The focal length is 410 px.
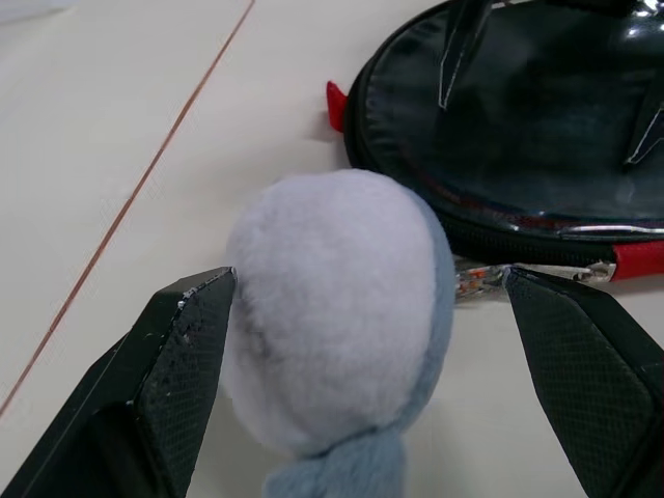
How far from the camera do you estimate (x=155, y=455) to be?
0.06 meters

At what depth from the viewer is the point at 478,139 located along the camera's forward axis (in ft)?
0.56

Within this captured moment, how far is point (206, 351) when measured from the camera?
8.1 cm

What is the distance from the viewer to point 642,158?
0.15m

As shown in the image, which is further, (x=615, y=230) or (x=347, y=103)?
(x=347, y=103)

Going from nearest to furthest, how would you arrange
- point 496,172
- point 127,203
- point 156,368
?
1. point 156,368
2. point 496,172
3. point 127,203

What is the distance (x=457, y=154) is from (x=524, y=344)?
3.79 inches

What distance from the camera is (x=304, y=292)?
89 millimetres

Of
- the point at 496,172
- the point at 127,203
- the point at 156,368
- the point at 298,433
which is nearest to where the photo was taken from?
the point at 156,368

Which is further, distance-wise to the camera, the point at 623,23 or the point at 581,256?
the point at 623,23

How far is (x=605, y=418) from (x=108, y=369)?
0.08 metres

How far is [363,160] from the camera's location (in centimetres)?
17.4

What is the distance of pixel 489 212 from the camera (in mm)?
150

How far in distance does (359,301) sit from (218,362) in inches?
1.31

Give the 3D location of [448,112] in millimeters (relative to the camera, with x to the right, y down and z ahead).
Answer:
(53, -62, 181)

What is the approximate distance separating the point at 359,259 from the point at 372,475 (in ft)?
0.14

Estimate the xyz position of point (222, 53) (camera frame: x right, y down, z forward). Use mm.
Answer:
(-69, -128, 264)

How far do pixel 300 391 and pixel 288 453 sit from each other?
1.9 cm

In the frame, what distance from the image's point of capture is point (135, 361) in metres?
0.06

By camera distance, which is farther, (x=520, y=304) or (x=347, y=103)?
(x=347, y=103)

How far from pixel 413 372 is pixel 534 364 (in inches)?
1.08

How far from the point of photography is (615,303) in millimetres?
71

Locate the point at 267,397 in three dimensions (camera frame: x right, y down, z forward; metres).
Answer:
(-0.014, 0.033, 0.091)
